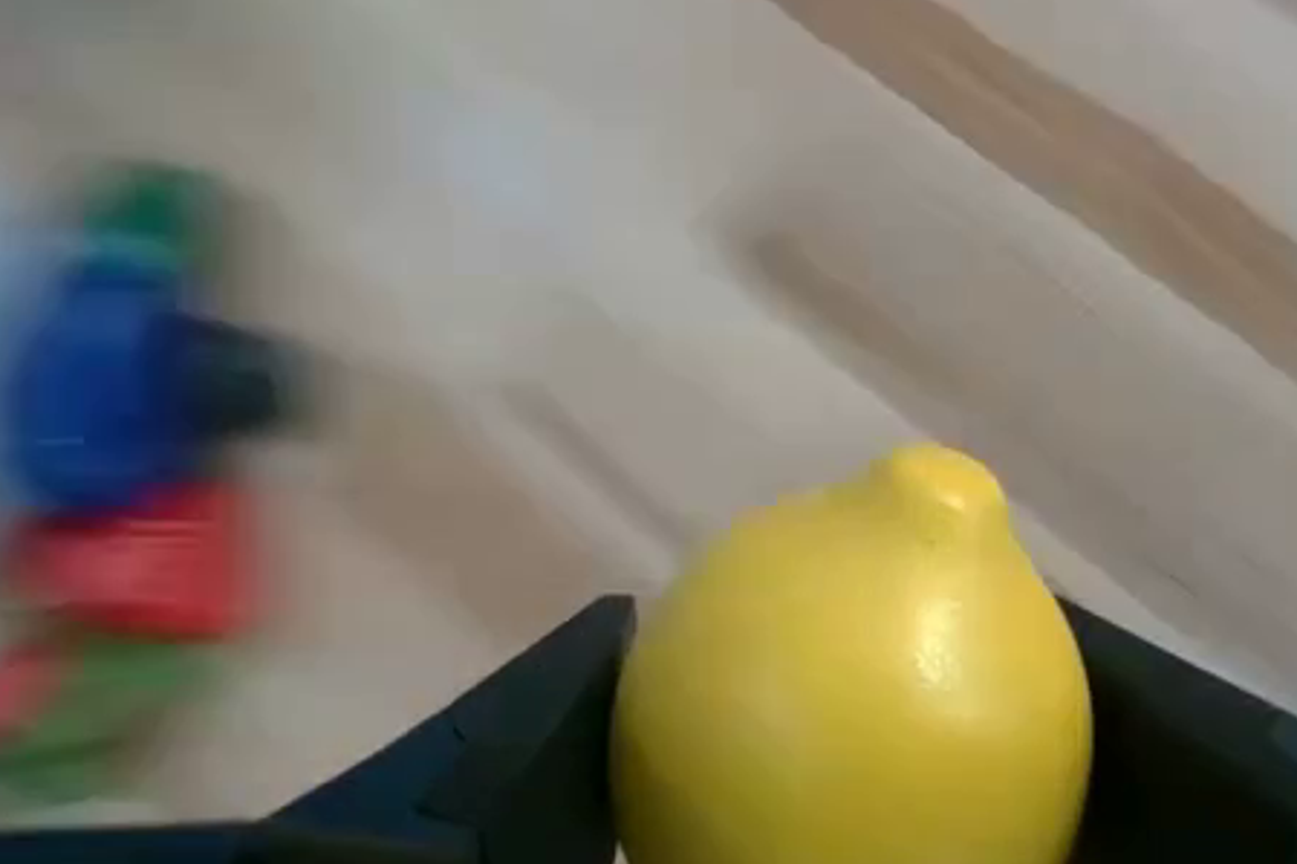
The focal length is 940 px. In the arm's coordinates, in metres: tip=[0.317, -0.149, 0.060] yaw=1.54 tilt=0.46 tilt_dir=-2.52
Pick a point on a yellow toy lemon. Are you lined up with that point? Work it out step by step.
Yellow toy lemon: pixel (850, 749)
Where the gripper would land: (839, 636)
Offset right in the picture ~ 0.008 m
Offset up in the picture ~ -0.004 m
Picture right, in the arm's axes = (cos(yaw), sin(yaw)) = (cos(1.54), sin(1.54)) = (0.031, 1.000)
Picture up, in the arm's axes = (-sin(yaw), cos(yaw)) = (-1.000, 0.031)
Move = offset right * picture right + offset up * picture up = 0.008 * (0.031, 1.000) + (-0.004) * (-1.000, 0.031) = (0.004, 0.008) m
Target = tip + move = (0.317, -0.149) + (0.004, 0.008) = (0.321, -0.141) m
Length of the move = sqrt(0.004**2 + 0.008**2) = 0.009 m
Lined up (within 0.02 m)? 0.009 < 0.02, so yes
